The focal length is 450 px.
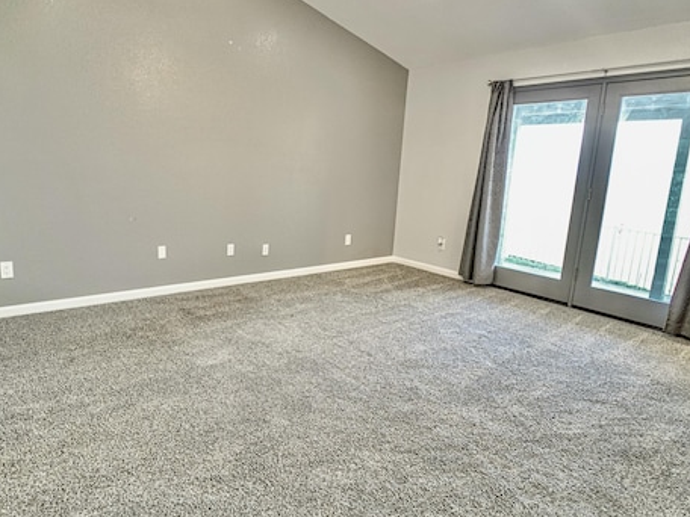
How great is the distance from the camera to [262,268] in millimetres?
4713

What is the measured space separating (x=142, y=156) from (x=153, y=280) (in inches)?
43.9

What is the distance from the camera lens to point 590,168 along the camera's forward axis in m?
4.21

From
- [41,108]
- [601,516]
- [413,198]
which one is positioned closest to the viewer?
[601,516]

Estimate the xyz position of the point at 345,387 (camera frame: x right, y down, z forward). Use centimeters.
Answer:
(-1, 74, 263)

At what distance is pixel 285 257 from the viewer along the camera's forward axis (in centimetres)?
487

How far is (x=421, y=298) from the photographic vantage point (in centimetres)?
447

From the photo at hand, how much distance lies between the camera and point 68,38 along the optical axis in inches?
124

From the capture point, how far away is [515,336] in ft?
12.0

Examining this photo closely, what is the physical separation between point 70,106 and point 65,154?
37cm

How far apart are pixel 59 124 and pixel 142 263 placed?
51.7 inches

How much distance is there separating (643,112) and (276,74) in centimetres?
318

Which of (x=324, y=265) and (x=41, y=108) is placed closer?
(x=41, y=108)

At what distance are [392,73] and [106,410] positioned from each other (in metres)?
4.69

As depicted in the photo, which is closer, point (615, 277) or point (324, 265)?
point (615, 277)

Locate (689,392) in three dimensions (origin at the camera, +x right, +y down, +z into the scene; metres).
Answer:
(2.01, 0.79, 2.94)

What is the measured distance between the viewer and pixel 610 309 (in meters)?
4.24

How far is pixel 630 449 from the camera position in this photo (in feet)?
7.54

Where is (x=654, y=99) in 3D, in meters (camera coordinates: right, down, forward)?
(2.42, -1.27, 3.83)

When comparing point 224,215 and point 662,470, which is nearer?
point 662,470

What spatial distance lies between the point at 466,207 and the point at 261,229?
229 centimetres

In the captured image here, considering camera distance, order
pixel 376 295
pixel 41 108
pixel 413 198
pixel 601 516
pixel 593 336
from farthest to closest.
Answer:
pixel 413 198
pixel 376 295
pixel 593 336
pixel 41 108
pixel 601 516

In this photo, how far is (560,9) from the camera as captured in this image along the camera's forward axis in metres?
3.76
